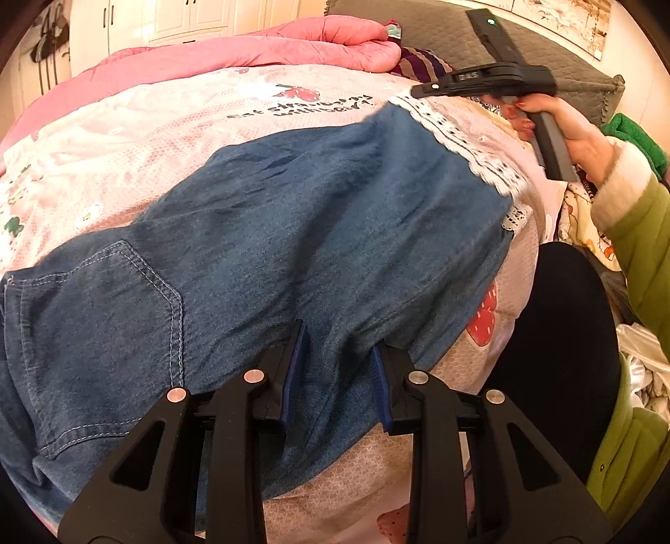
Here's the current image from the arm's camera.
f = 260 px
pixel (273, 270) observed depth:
13.0 centimetres
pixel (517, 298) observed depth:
19.7 centimetres
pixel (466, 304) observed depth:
15.5 centimetres
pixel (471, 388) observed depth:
15.3 centimetres
